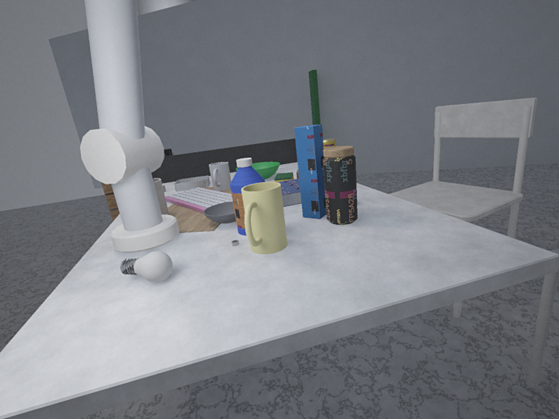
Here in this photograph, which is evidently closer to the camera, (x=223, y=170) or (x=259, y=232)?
(x=259, y=232)

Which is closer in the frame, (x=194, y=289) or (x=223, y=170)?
(x=194, y=289)

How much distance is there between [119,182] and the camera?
0.557 metres

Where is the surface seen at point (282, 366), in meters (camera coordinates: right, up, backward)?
(0.012, -0.592, -1.115)

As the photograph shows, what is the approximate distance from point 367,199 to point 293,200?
0.603 ft

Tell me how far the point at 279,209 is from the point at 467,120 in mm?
1335

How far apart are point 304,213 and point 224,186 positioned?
1.422 ft

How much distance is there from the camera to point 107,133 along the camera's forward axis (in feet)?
1.672

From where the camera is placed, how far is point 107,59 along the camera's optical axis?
1.592ft

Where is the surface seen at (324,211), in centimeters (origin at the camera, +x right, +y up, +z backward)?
(9.9, -0.5, -65.1)

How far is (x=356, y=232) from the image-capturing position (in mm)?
547

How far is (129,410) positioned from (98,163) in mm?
924

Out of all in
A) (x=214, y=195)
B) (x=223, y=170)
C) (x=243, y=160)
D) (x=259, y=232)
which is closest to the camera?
(x=259, y=232)

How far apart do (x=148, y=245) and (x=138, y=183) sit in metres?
0.121

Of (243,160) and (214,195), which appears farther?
(214,195)

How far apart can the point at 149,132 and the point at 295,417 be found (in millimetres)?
922

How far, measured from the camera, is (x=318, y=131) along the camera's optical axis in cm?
59.8

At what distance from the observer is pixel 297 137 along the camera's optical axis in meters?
0.606

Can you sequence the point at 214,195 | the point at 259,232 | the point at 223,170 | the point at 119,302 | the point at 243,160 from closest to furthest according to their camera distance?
the point at 119,302 < the point at 259,232 < the point at 243,160 < the point at 214,195 < the point at 223,170

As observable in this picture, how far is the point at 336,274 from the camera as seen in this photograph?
0.418 meters

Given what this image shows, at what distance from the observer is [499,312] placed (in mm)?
1258

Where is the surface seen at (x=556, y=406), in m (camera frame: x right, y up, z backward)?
(0.810, -0.575, -0.867)

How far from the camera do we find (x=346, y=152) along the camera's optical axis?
0.547 metres
